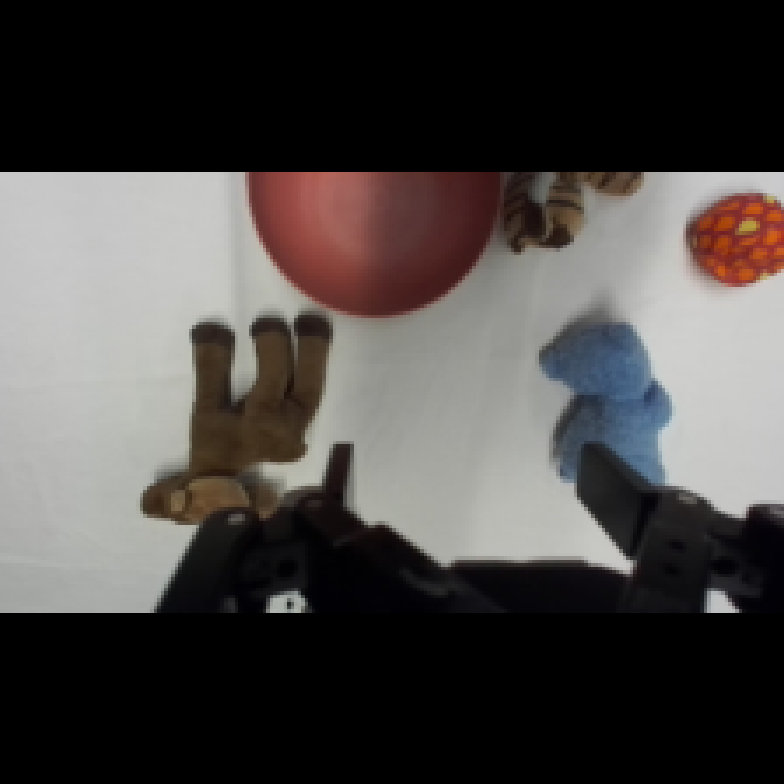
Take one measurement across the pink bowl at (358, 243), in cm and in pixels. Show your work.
Physical span ≈ 16.1 cm
Edges: (267, 245), (484, 245)
Span in pixels = 484 − 267 = 217 px
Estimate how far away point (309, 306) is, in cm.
38.0
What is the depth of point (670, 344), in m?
0.38
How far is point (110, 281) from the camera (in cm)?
37.9
